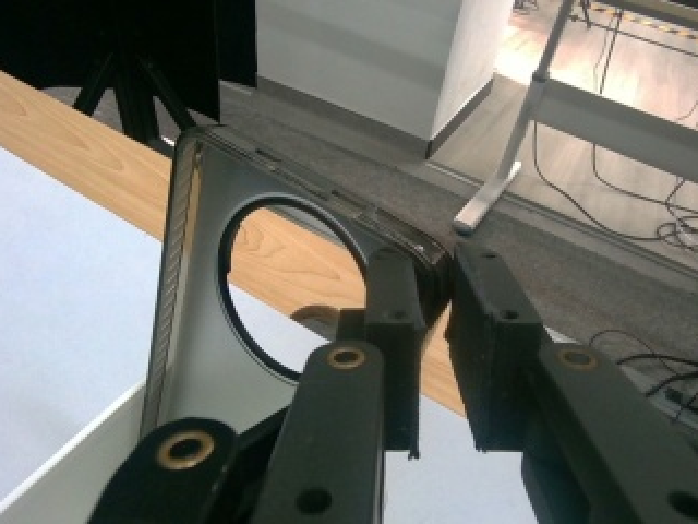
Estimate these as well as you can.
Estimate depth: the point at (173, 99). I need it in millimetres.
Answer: approx. 1477 millimetres
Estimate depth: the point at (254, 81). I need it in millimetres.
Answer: approx. 1921 millimetres
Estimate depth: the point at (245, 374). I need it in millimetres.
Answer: approx. 137 millimetres
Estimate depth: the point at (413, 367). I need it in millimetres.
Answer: approx. 75 millimetres
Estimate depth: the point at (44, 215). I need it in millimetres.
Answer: approx. 376 millimetres
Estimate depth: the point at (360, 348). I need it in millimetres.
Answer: approx. 72 millimetres
